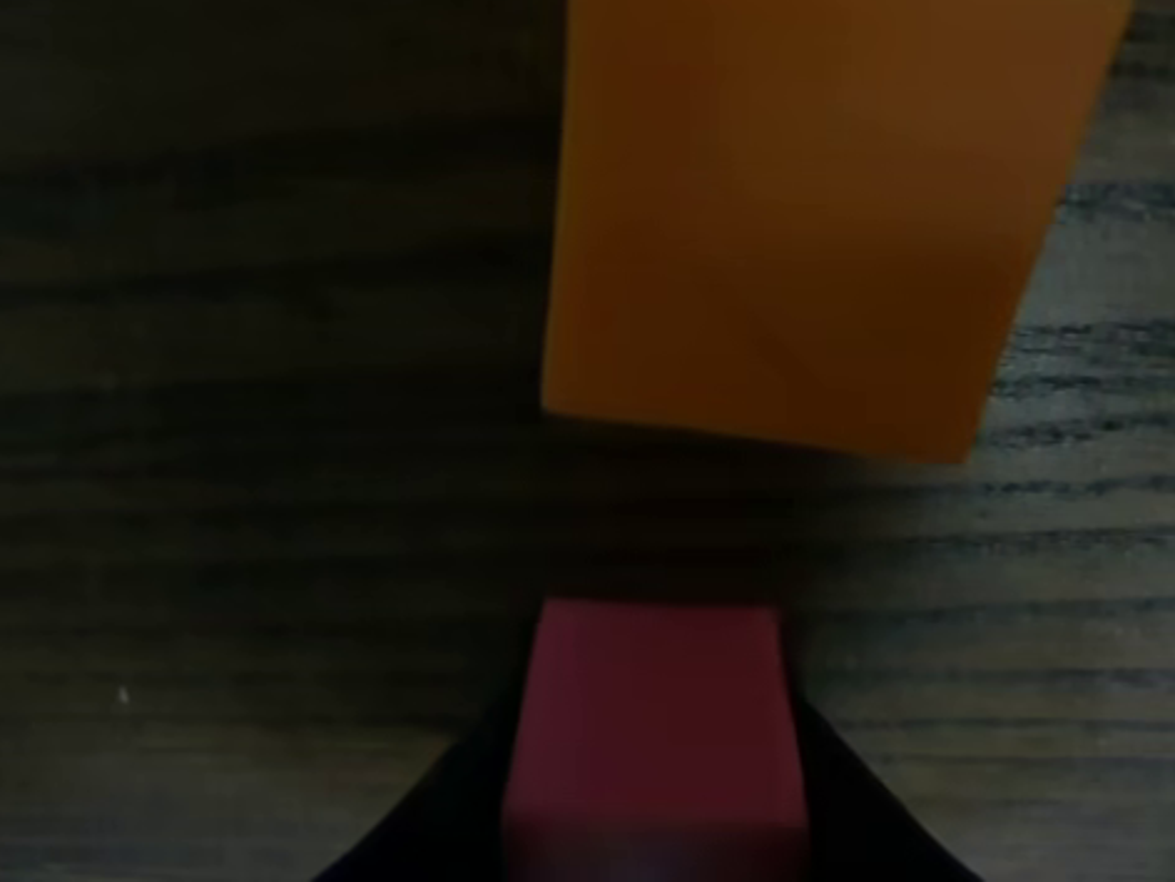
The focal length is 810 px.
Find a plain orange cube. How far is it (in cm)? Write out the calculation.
Location: (825, 130)
Endpoints: (562, 191), (1046, 224)
Span in pixels = √((1046 − 562)² + (224 − 191)²) = 485 px
Actual span ≈ 2.5 cm
Depth = focal length × actual span ÷ span in pixels = 810 × 2.5 ÷ 485 = 4.2 cm
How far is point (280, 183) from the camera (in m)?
0.07
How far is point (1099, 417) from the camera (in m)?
0.08
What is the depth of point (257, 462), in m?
0.08
